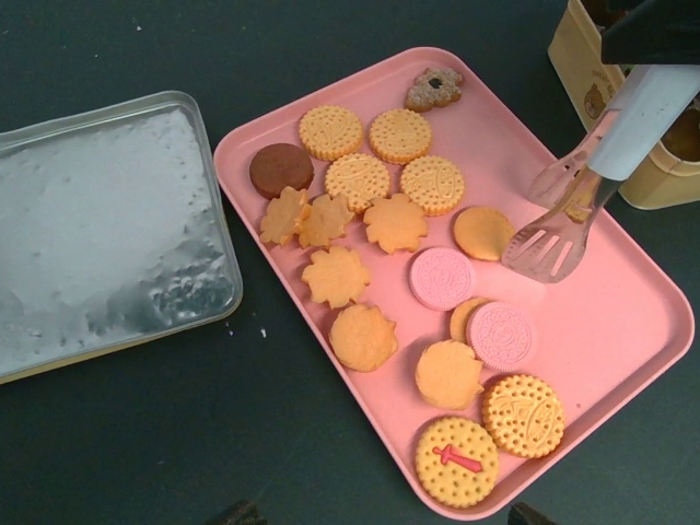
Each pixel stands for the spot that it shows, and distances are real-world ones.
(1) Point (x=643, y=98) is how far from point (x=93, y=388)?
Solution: ~33.2 cm
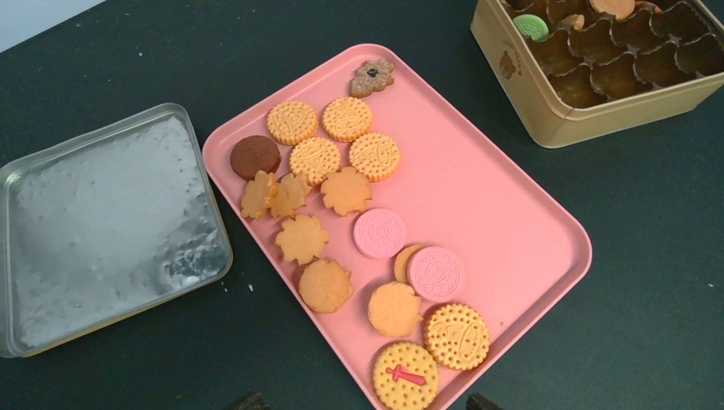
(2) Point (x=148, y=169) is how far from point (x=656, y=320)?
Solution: ~44.9 cm
